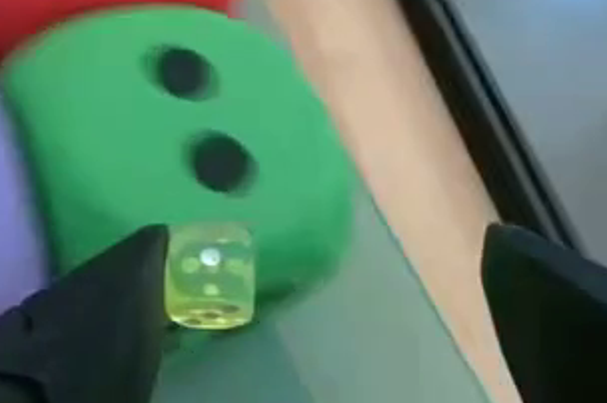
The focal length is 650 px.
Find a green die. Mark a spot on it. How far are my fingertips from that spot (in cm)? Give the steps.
Where the fingertips would meet: at (326, 253), depth ~ 10.9 cm
Green die: at (180, 158), depth ~ 14.3 cm
Forward = object depth - fingertip depth = 14.3 - 10.9 = 3.4 cm
Right of the fingertips ~ -2.9 cm
Down from the fingertips ~ -1.5 cm
Total distance = sqrt(forward**2 + right**2 + down**2) = sqrt(3.4**2 + (-2.9)**2 + (-1.5)**2) = 4.7 cm
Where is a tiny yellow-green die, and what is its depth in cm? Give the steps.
Pixel: (210, 274)
Edge pixels: (210, 222), (210, 330)
Apparent span = 330 - 222 = 108 px
True span ~ 1.7 cm
Depth = focal length * true span / apparent span = 650 * 1.7 / 108 = 10.2 cm
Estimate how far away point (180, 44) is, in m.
0.163
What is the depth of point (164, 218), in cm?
13.4
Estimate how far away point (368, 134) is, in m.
0.299
